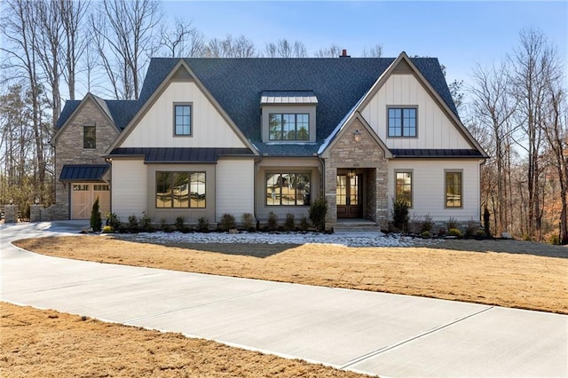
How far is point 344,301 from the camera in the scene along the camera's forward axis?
7.11 meters

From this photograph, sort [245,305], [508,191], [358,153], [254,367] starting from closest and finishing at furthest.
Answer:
1. [254,367]
2. [245,305]
3. [358,153]
4. [508,191]

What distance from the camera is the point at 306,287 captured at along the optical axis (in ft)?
27.1

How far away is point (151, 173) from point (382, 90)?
10997 millimetres

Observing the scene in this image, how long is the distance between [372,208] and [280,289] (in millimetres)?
13074

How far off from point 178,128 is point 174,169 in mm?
1961

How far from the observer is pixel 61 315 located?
6.11 meters

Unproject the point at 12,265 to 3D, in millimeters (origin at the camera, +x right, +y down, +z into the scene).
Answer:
(-6473, 1833, 10758)

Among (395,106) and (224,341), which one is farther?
(395,106)

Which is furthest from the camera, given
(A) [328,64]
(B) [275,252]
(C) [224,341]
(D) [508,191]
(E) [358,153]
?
(D) [508,191]

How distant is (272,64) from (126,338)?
21930 mm

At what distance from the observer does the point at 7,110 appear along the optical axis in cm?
3472

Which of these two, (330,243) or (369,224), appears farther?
(369,224)

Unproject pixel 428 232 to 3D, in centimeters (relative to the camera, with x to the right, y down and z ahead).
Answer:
(586, 179, 1831)

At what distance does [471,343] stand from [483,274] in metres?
5.18

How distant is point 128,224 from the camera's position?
19484mm

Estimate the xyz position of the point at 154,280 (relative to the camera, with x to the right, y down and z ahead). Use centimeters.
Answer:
(-254, 181, 887)

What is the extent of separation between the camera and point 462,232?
19.8 m

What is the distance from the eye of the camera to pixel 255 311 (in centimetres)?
644

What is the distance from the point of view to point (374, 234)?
18312mm

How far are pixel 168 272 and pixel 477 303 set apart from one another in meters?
6.21

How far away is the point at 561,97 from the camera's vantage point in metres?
27.2

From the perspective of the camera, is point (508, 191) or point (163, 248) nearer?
point (163, 248)
